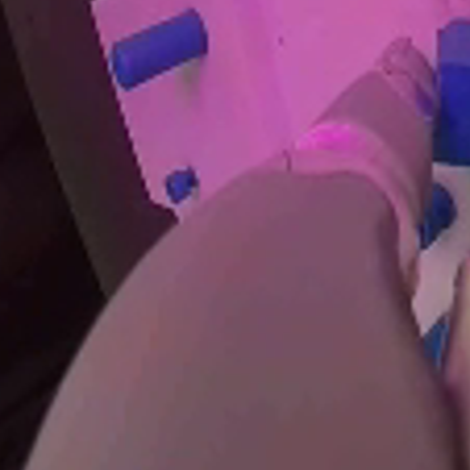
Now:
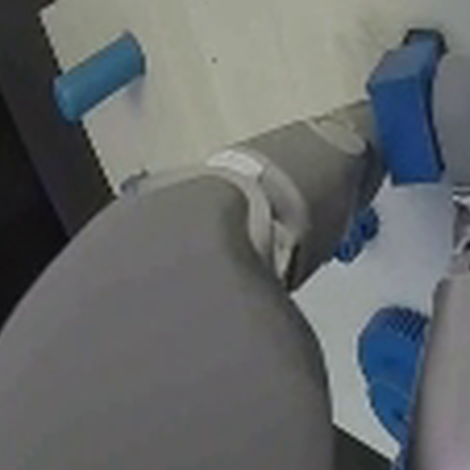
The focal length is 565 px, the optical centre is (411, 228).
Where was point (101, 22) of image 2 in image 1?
[161, 0]
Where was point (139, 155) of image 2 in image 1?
[186, 148]
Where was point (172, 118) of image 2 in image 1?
[231, 105]
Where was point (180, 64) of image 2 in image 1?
[246, 45]
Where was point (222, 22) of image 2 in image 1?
out of view
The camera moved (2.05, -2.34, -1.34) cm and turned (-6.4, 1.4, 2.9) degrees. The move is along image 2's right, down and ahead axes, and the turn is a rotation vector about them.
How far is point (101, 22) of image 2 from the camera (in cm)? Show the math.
Same point in image 1: (161, 0)
Lens distortion: too large to triangulate
Depth by eye ~ 22.4 cm
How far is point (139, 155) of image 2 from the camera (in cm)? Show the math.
Same point in image 1: (186, 148)
Lens distortion: too large to triangulate
Depth by eye ~ 26.5 cm
